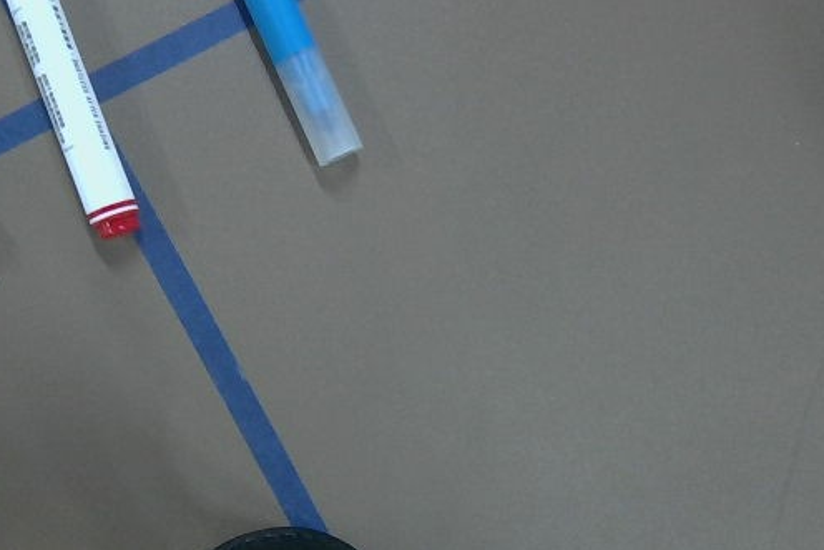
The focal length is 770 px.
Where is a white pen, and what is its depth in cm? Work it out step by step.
Pixel: (39, 17)
Edges: (32, 68), (77, 51)
Span in the image = √((77 − 32)² + (68 − 51)²) = 48 px
Actual span ≈ 1.4 cm
Depth = focal length × actual span / span in the image = 770 × 1.4 / 48 = 22.5 cm
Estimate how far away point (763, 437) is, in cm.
27.5
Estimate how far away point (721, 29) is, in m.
0.273
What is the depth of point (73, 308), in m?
0.247
